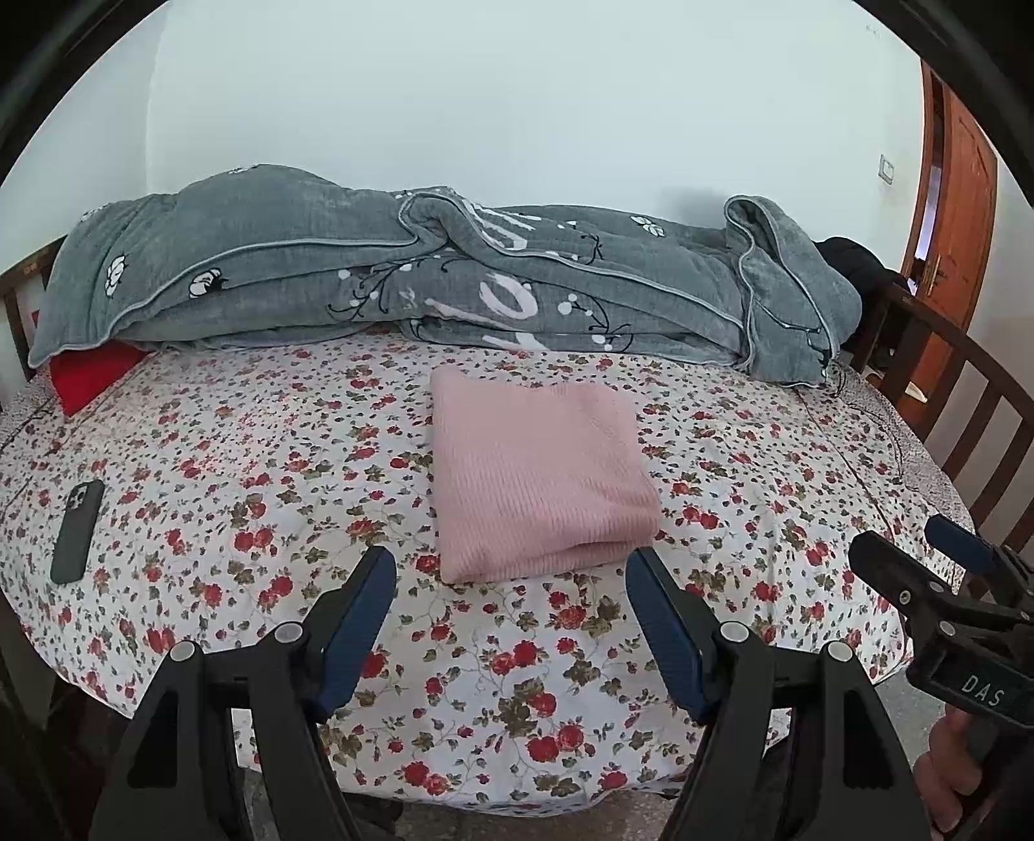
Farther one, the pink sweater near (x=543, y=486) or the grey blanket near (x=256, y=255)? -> grey blanket
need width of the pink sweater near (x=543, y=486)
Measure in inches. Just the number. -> 6.9
